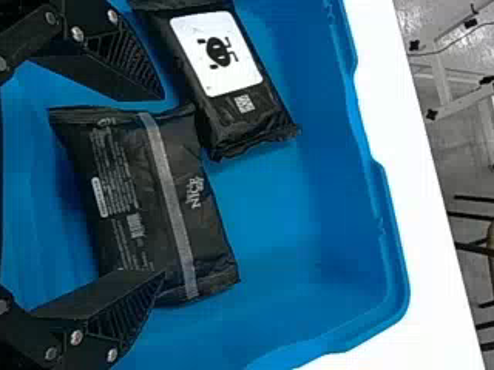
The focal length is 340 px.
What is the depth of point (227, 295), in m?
0.259
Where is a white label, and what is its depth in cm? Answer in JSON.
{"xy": [213, 42], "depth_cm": 26.5}
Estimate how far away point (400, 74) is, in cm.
43.1
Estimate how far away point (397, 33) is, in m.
0.445
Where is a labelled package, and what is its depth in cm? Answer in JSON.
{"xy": [133, 150], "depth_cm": 21.2}
